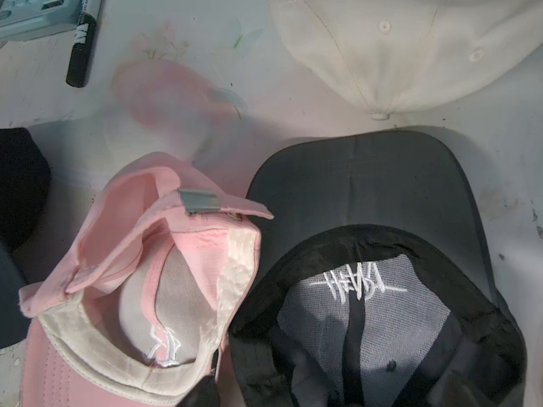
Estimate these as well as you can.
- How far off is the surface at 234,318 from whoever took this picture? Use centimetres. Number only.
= 19.5
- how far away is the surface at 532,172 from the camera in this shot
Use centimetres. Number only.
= 19.0
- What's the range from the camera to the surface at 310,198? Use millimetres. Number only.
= 227
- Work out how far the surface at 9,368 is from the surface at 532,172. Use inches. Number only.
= 20.7
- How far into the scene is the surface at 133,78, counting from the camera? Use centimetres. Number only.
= 36.9
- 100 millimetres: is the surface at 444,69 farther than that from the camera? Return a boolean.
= true
